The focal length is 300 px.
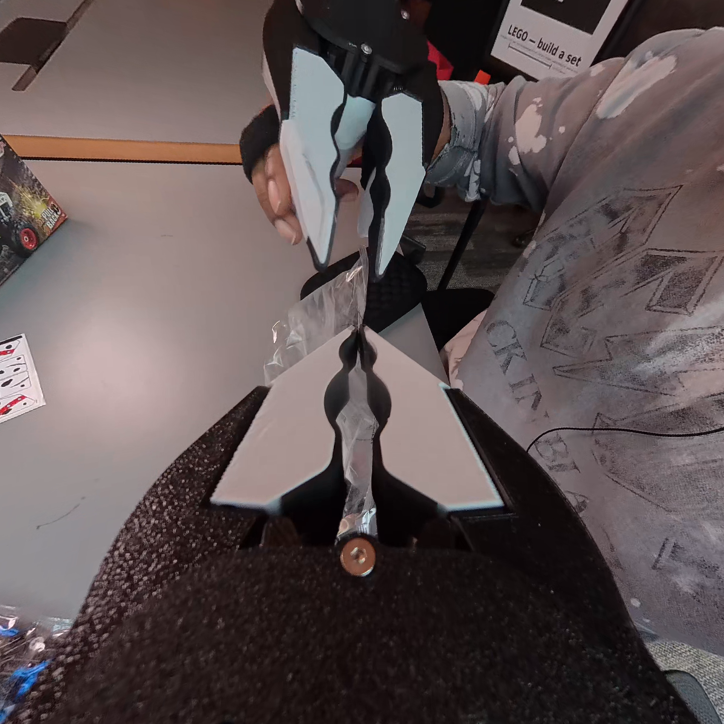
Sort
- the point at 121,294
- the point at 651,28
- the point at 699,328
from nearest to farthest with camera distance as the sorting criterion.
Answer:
the point at 699,328
the point at 121,294
the point at 651,28

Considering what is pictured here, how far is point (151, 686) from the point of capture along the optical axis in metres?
0.039

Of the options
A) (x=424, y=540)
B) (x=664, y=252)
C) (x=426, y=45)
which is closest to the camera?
(x=424, y=540)

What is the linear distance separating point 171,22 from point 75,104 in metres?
0.490

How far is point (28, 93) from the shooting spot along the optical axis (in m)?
0.543

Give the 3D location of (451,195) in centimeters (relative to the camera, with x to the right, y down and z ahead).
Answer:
(54.5, -101.7, 185.5)

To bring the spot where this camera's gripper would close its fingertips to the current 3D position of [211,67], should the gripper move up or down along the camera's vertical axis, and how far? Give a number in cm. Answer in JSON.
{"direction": "up", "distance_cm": 65.4}

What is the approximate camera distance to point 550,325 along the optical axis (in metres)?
0.277

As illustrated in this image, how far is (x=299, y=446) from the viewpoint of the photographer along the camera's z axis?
0.251 feet

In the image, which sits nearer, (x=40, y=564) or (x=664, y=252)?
(x=664, y=252)

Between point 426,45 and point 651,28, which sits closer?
point 426,45

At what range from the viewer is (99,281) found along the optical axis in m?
0.404

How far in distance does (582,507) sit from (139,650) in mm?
304

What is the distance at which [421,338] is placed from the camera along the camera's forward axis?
42.4 cm

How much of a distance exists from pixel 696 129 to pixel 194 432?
1.607 feet

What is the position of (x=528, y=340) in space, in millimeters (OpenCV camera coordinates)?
(162, -21, 295)

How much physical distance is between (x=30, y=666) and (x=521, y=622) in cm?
36.4

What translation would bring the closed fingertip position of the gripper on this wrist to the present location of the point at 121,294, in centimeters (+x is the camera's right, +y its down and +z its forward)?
(-31.6, -7.4, 24.6)

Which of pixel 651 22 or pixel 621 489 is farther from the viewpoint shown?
pixel 651 22

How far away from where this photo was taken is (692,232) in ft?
0.663

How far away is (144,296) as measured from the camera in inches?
15.80

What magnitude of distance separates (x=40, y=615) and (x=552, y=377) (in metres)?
0.465

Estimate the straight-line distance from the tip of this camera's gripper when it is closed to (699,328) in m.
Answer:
0.217

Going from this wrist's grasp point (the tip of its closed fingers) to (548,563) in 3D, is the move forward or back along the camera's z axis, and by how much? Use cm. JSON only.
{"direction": "back", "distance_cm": 9.8}

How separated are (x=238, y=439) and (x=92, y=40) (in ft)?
3.652

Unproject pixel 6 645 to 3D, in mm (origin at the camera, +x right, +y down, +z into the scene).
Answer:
(-261, 209, 223)

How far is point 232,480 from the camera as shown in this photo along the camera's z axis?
0.223 feet
